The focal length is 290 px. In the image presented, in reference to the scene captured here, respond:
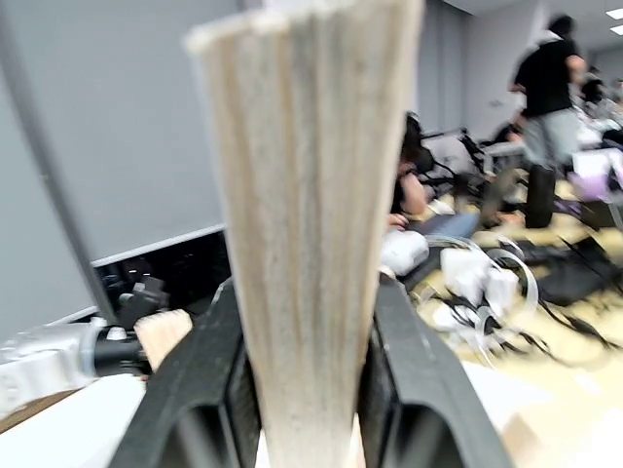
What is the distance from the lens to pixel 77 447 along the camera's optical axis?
426mm

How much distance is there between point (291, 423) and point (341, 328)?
2.9 centimetres

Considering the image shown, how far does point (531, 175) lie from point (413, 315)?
112.1 centimetres

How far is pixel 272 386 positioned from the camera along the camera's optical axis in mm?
65

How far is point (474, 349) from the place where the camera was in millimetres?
487

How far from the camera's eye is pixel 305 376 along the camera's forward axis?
6.4 centimetres

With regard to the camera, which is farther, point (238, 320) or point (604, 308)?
point (604, 308)

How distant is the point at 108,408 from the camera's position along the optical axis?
0.492 m

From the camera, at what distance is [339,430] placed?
2.85 inches

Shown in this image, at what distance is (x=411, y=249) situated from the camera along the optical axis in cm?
69.9

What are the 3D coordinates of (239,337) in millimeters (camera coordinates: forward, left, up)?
(64, 15, -19)

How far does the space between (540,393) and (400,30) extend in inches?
19.93

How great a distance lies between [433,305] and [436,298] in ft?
0.097

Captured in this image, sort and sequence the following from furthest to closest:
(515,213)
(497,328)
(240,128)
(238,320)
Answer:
(515,213)
(497,328)
(238,320)
(240,128)

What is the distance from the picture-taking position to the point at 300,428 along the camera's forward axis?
0.071 meters

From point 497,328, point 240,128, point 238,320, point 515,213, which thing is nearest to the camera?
point 240,128

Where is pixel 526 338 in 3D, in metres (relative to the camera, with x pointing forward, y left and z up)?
(0.481, -0.348, -0.142)

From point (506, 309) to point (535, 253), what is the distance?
0.266 meters

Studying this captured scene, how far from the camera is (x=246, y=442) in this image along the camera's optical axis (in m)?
0.062

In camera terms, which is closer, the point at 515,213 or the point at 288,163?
the point at 288,163

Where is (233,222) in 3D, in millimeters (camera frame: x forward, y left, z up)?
(51, 14, 5)

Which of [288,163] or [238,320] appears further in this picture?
[238,320]
